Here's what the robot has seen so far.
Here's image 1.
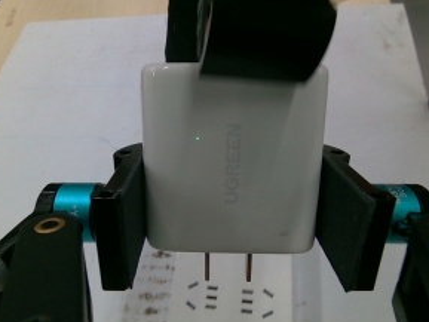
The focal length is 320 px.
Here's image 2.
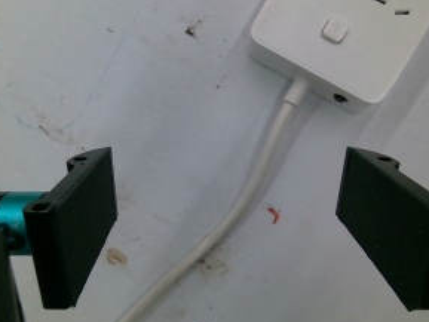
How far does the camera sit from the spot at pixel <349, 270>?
I'd say 0.210m.
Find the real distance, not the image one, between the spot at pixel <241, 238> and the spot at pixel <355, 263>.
It's about 0.075m.
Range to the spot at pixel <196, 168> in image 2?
Estimated at 0.220m.
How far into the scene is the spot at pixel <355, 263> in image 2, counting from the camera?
Looks like 0.210m.
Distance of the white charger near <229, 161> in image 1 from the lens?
I'd estimate 0.090m.
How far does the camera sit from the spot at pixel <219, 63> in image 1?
Maybe 0.081m.
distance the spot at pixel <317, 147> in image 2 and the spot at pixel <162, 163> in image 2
I'd say 0.104m.
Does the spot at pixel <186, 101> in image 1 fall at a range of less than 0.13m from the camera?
Yes.
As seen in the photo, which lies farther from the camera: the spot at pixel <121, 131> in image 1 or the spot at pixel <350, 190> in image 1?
The spot at pixel <121, 131> in image 1, I'd say.
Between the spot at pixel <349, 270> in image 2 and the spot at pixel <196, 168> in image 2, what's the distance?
Looks like 0.119m.
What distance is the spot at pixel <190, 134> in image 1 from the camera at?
The camera is 0.088m from the spot at pixel <190, 134> in image 1.
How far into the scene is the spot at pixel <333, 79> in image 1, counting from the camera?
The spot at pixel <333, 79> in image 1 sits about 0.345m away.
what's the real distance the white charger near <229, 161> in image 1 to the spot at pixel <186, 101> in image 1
Just about 0.020m.
